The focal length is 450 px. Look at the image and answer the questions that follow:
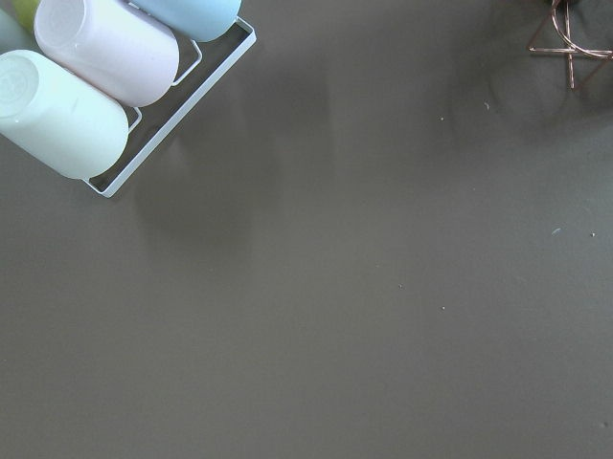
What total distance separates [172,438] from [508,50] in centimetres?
49.1

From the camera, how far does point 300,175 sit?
436 mm

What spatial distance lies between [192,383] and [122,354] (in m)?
0.072

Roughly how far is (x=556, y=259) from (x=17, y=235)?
20.27 inches

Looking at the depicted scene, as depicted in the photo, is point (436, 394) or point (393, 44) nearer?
point (436, 394)

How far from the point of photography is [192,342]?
0.409 meters

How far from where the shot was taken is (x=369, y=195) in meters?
0.428

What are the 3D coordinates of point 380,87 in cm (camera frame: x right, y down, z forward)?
(7.4, -14.6, 44.9)

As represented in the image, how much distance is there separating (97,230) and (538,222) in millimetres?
421

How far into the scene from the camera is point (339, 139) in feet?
1.447

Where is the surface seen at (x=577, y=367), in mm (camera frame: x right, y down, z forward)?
(234, 118, 385)

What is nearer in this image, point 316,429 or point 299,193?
point 316,429

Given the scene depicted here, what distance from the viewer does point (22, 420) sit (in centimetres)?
40.4

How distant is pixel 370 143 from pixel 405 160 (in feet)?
0.125

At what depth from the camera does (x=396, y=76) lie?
451mm

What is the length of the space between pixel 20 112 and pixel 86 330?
0.216 meters

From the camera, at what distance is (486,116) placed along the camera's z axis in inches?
17.18

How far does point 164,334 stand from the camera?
412 mm

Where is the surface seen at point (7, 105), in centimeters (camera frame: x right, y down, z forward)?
(-19.4, -8.2, 28.7)

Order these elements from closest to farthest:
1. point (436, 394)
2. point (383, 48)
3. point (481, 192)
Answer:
point (436, 394) < point (481, 192) < point (383, 48)

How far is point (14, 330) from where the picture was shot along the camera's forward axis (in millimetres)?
421

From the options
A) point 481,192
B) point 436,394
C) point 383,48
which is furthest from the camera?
point 383,48

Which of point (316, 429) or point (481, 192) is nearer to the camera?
point (316, 429)
